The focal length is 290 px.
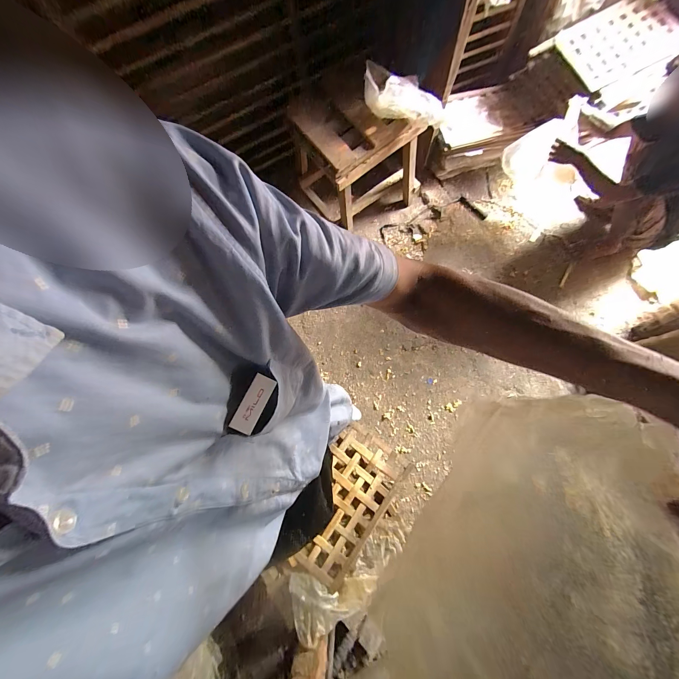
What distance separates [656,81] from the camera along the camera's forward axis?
54.69 inches

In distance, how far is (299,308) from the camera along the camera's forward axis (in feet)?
0.910

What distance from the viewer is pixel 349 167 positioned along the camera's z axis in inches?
47.94

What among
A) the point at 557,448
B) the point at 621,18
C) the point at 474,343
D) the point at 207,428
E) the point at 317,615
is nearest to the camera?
the point at 207,428

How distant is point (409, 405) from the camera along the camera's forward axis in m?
1.499

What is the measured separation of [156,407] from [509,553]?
53.9 centimetres

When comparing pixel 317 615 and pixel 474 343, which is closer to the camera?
pixel 474 343

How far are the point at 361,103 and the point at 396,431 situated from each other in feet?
4.929

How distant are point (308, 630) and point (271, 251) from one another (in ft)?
4.301

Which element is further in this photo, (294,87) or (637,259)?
(637,259)

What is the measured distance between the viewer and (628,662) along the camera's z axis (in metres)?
0.303

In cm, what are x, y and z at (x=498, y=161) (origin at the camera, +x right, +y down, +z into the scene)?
(89.5, -100.1, 163.2)

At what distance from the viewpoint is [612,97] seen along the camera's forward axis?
1.342 metres

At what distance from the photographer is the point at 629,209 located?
4.614 feet

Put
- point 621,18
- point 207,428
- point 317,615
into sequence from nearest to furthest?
point 207,428, point 317,615, point 621,18

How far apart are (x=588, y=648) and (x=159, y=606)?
462 mm

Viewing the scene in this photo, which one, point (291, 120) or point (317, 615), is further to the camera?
point (291, 120)

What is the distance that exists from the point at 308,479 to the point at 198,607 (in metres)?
0.195

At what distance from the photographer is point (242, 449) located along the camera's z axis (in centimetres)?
30.3

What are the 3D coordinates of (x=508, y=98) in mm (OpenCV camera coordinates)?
(871, -1240, 1493)

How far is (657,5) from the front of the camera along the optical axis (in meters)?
1.310

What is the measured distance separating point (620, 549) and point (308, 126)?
1.560 meters

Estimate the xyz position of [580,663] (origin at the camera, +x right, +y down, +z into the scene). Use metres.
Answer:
(0.273, 0.368, 0.329)
